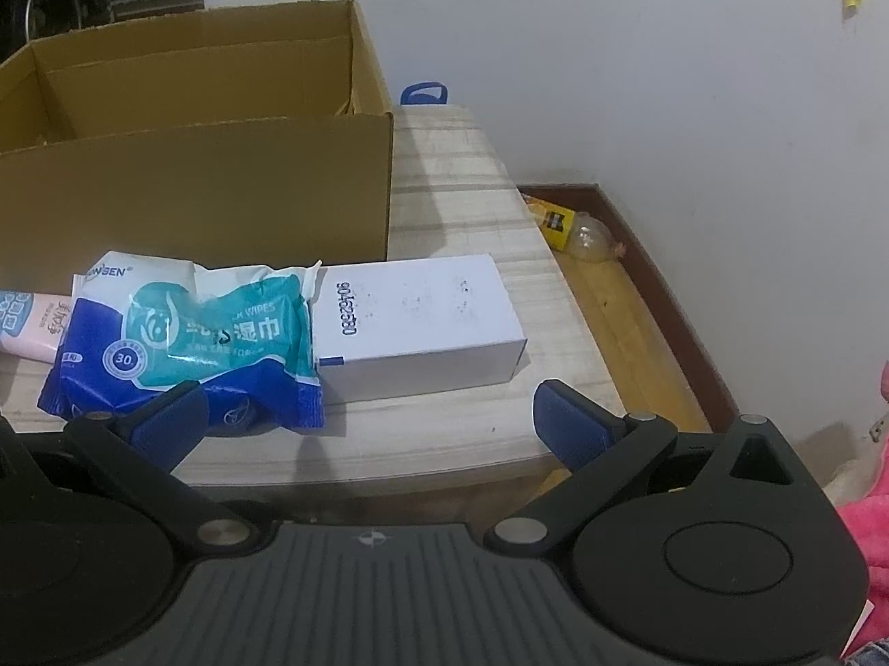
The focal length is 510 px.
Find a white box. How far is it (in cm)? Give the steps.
Pixel: (417, 330)
Edges: (312, 338), (517, 317)
Size in pixels = sqrt((517 - 312)**2 + (338 - 317)**2) = 206 px
Physical size ~ 9.5 cm
Depth = focal length * physical size / size in pixels = 510 * 9.5 / 206 = 23.5 cm
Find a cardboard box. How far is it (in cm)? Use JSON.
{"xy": [151, 194], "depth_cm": 23.1}
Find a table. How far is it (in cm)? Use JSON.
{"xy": [479, 208], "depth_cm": 34.2}
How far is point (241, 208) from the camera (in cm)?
24.1
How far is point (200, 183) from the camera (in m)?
0.229
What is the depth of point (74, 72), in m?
0.373
